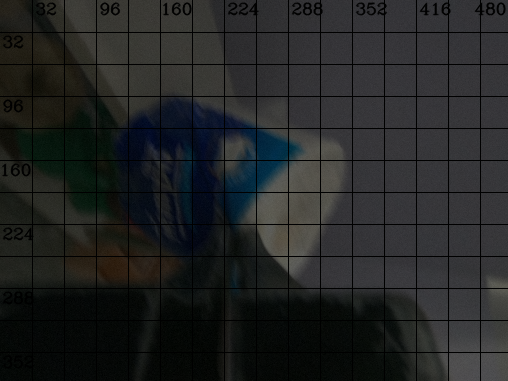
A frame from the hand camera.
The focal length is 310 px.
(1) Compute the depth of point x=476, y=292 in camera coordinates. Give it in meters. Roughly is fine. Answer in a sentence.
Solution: Point x=476, y=292 is at a depth of 0.75 m.
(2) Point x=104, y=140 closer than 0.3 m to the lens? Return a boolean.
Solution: false
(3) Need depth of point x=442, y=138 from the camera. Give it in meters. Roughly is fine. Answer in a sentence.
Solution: Point x=442, y=138 lies at roughly 0.51 m from the camera.
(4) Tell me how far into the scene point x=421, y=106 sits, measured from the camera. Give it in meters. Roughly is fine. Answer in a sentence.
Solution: The depth at point x=421, y=106 is 0.48 m.
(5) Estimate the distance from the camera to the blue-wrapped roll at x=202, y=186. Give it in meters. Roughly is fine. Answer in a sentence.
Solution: The camera is separated from the blue-wrapped roll at x=202, y=186 by 0.15 m.
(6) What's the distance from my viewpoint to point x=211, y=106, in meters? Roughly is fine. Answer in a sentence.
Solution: The depth at point x=211, y=106 is 0.17 m.
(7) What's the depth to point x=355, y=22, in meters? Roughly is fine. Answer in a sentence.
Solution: Point x=355, y=22 appears at a camera distance of 0.42 m.
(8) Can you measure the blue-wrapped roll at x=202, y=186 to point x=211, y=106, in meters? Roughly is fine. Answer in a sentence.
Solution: Point x=211, y=106 lies at a distance from the blue-wrapped roll at x=202, y=186 of about 0.05 m.
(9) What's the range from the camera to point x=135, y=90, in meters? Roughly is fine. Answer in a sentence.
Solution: Point x=135, y=90 appears at a camera distance of 0.26 m.
